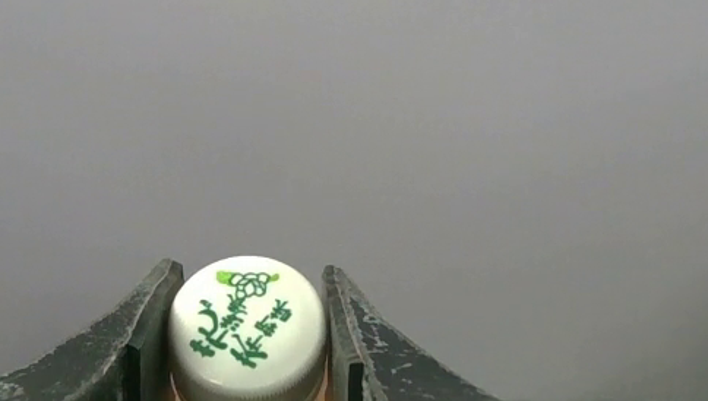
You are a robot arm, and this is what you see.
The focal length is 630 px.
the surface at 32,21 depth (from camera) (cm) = 46
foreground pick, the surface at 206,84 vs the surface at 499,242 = surface at 206,84
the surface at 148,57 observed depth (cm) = 49
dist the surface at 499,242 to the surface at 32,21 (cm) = 44
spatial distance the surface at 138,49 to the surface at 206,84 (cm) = 6
